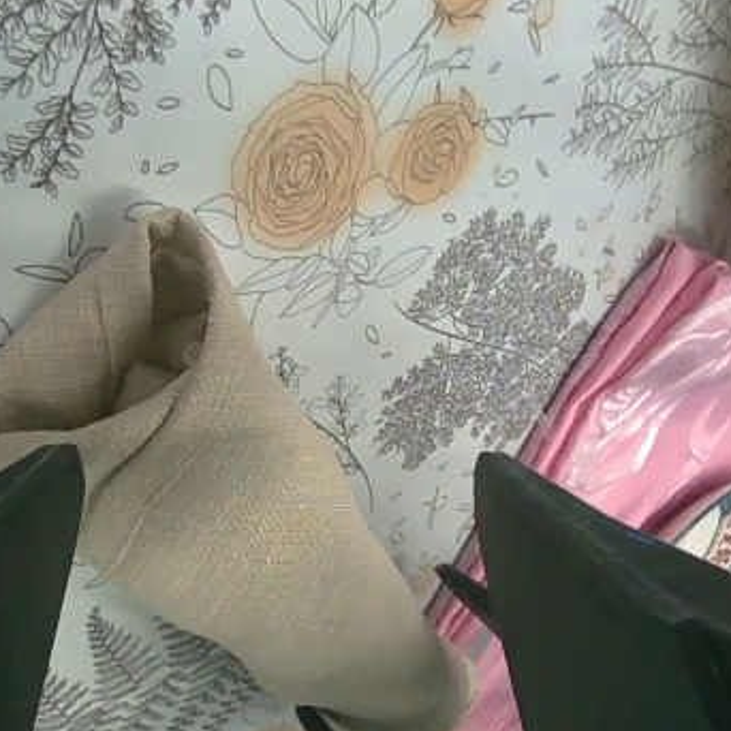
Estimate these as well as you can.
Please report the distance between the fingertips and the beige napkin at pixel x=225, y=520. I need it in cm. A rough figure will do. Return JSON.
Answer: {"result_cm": 3}
